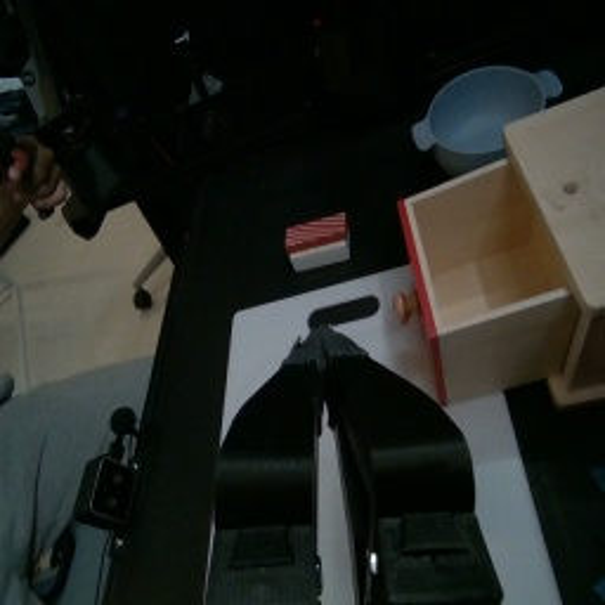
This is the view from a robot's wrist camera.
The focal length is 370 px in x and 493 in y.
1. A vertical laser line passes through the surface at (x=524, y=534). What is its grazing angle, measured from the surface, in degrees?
88
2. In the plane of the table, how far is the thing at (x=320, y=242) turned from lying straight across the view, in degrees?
1
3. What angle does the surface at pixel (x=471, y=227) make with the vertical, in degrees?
2
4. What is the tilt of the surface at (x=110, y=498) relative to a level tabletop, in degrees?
46
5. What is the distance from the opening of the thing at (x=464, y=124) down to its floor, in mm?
41
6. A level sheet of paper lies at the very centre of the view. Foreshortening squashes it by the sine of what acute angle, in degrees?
49
